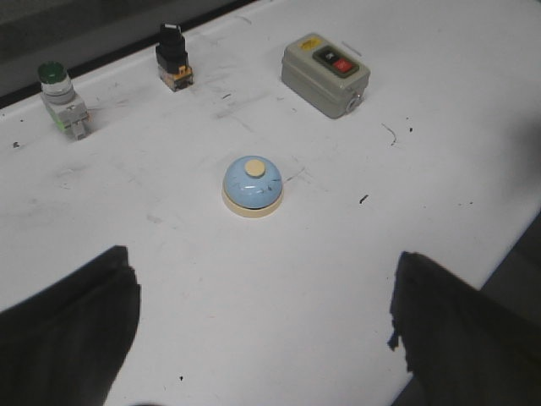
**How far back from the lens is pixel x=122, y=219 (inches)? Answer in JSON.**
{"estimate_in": 16}

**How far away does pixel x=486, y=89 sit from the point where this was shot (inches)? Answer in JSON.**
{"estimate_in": 23}

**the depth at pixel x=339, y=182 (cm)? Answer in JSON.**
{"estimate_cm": 45}

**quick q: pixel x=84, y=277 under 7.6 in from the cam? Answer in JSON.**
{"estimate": true}

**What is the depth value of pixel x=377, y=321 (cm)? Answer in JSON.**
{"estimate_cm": 36}

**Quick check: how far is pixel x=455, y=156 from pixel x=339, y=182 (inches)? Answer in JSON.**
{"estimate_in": 6}

